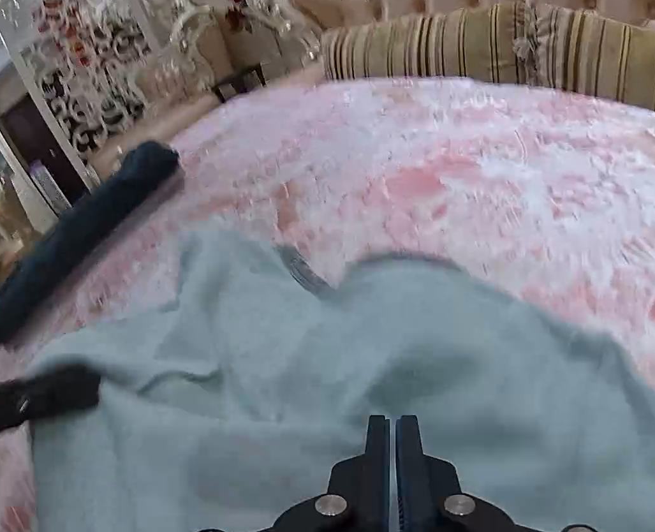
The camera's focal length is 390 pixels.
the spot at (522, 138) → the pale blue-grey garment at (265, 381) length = 11.3 inches
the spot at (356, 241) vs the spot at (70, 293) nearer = the spot at (356, 241)
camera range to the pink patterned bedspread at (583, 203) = 8.7 inches
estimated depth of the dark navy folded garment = 17.0 inches
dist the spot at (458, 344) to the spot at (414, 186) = 6.7 inches
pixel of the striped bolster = (616, 57)
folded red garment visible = no
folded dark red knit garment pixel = not in frame
